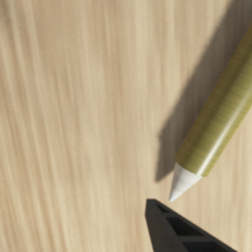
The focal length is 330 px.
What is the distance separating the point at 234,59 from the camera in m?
0.161

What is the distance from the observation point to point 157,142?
0.183 meters

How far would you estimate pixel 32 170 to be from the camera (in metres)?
0.179

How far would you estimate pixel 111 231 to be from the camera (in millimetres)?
200

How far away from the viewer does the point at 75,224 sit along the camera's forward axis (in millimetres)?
195

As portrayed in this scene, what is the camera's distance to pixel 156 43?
6.45 inches

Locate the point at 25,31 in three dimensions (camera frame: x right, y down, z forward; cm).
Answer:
(-4.8, -4.5, 15.2)

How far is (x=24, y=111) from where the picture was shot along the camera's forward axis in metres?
0.166

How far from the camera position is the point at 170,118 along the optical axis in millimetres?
179

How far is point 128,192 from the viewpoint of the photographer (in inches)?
7.55
